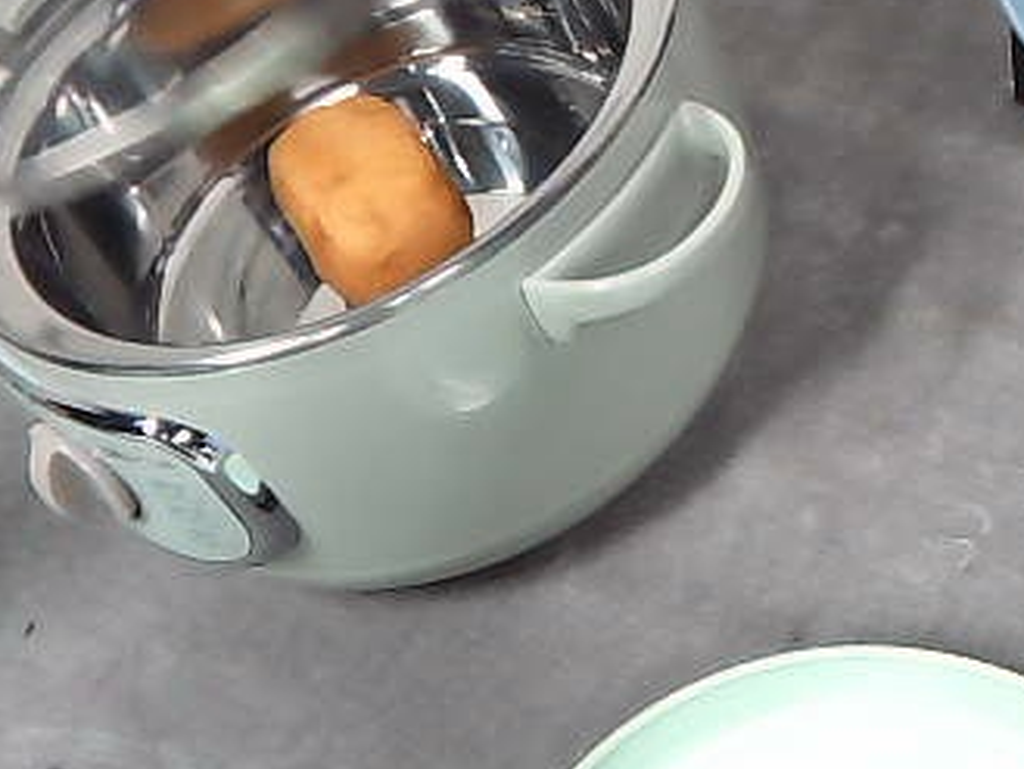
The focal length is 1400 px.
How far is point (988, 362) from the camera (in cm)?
45.4
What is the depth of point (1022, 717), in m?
0.36
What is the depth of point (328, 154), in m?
0.45
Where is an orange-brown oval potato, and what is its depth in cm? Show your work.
Location: (371, 207)
Edge pixels: (298, 230), (431, 156)
Size in pixels = sqrt((431 - 298)^2 + (230 - 156)^2) = 152 px
Actual size: about 4.8 cm
Depth = focal length * actual size / size in pixels = 1400 * 4.8 / 152 = 44.2 cm
